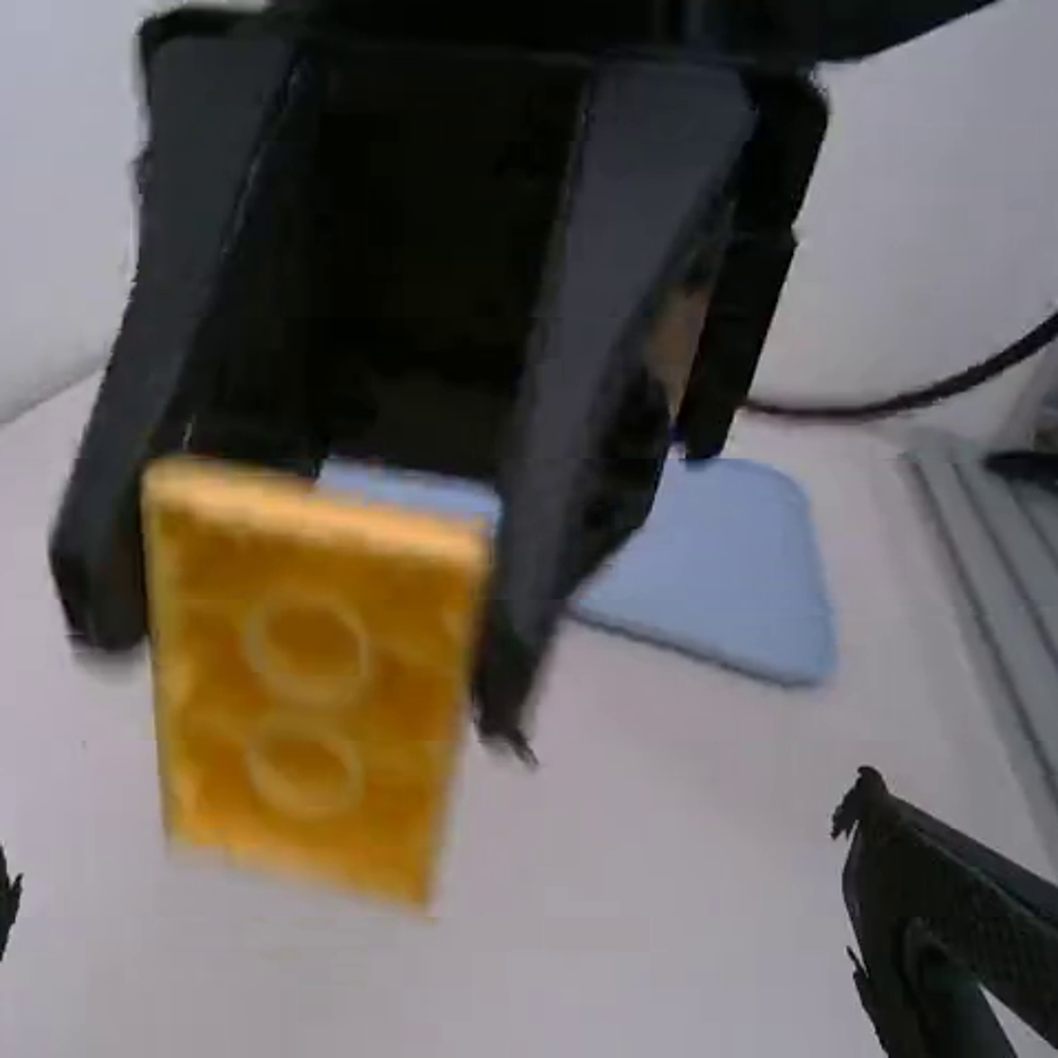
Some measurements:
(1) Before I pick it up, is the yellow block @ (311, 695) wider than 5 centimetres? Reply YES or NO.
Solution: NO
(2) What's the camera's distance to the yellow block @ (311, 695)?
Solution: It's 0.076 metres away.
